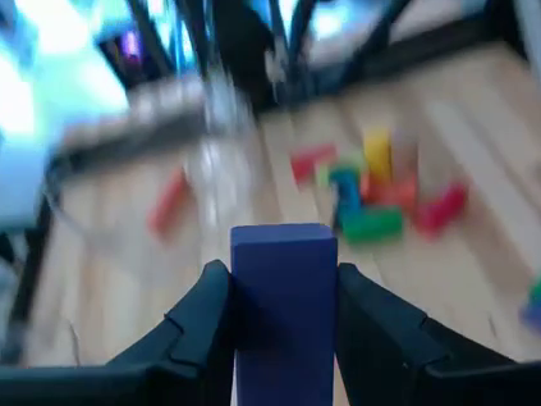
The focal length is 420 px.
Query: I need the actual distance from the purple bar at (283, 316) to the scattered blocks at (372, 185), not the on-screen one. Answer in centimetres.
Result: 42.1 centimeters
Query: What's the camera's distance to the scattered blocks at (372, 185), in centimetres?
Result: 49.6 centimeters
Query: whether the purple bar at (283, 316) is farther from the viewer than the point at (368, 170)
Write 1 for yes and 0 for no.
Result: 0
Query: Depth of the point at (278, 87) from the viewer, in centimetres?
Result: 64.5 centimeters
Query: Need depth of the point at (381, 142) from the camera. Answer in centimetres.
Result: 48.1 centimeters
